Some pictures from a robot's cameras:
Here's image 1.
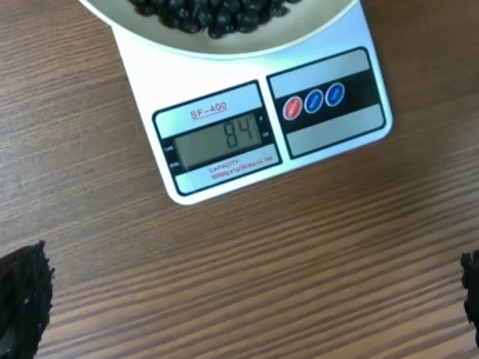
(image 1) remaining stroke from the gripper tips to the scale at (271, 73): 191 mm
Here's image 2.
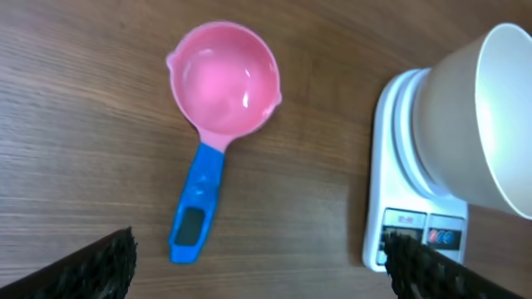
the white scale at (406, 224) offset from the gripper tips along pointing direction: 138 mm
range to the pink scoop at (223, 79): 204 mm
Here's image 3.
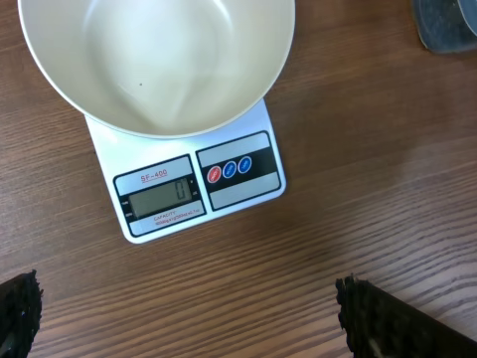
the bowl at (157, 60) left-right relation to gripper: left
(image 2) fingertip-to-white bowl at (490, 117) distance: 337 mm
